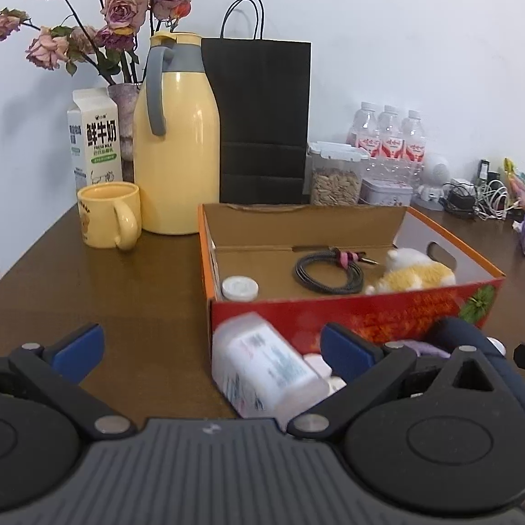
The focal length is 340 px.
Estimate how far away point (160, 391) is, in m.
0.26
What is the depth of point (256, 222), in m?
0.47
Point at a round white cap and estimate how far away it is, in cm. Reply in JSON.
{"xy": [236, 287], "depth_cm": 37.6}
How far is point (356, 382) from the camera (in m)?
0.07
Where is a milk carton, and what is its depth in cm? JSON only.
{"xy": [92, 113], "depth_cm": 52.6}
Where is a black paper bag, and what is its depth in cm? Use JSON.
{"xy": [259, 80], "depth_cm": 57.2}
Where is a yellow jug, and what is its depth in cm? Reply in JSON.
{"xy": [175, 113], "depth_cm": 45.8}
